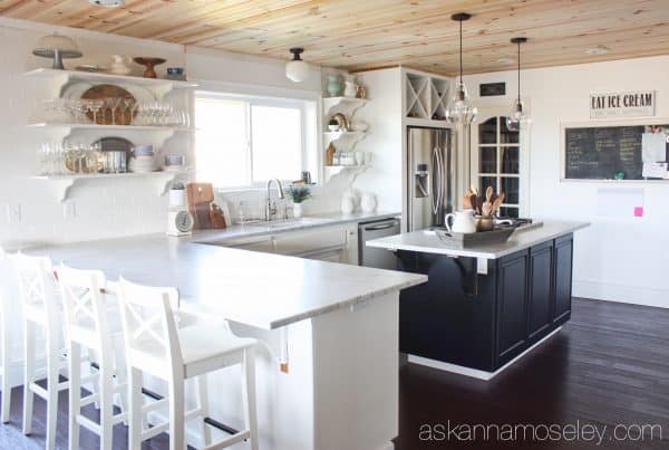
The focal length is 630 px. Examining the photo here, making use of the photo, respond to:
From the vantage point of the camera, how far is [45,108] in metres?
4.01

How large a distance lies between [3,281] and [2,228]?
1.10 ft

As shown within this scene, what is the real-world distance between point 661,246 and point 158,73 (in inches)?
180

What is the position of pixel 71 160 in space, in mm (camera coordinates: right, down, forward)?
(-1692, -417, 4051)

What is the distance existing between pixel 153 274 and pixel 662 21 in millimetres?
3660

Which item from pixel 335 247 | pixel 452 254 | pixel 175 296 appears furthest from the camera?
pixel 335 247

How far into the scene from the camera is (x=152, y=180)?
460cm

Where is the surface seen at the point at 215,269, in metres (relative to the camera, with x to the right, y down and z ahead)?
(-0.58, 0.22, 3.09)

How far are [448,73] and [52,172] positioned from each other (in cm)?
408

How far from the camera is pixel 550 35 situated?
4.58 m

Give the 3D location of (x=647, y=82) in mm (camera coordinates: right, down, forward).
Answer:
(2792, -1274, 5613)

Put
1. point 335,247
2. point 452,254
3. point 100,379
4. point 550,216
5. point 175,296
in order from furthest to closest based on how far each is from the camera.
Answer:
1. point 550,216
2. point 335,247
3. point 452,254
4. point 100,379
5. point 175,296

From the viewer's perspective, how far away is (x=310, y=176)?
234 inches

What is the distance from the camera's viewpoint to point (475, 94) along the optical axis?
6602mm

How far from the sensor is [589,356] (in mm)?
4320

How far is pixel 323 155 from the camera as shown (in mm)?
6035

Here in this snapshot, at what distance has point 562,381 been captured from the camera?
3859 millimetres

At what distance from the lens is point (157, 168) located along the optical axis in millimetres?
4500

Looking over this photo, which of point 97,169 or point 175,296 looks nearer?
point 175,296

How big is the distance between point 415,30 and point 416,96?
179 cm

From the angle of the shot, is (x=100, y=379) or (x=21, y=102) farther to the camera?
(x=21, y=102)

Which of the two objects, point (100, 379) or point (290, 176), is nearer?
point (100, 379)

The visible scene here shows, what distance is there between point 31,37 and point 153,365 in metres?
2.60
